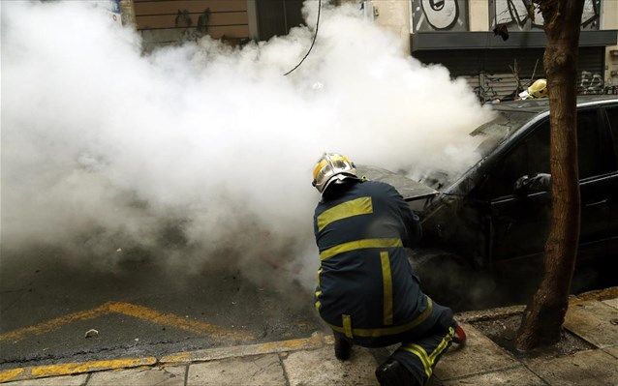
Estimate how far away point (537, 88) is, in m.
5.625
